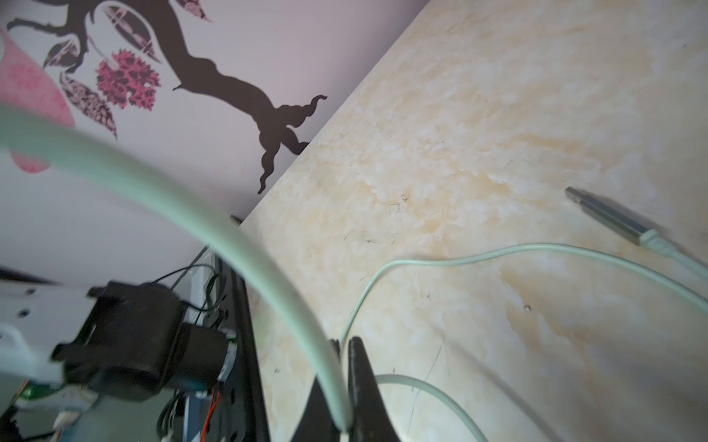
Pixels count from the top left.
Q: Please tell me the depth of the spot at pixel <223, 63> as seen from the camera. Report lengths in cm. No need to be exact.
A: Looks like 45 cm.
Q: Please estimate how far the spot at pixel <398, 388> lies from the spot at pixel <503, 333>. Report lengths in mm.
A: About 84 mm apart.
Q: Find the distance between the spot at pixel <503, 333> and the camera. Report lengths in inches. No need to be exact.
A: Close to 6 in.
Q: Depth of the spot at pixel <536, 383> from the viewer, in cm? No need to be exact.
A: I'd say 14 cm.
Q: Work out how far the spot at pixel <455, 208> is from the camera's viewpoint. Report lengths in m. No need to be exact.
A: Around 0.23 m.
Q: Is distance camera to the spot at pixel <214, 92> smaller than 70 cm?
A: yep
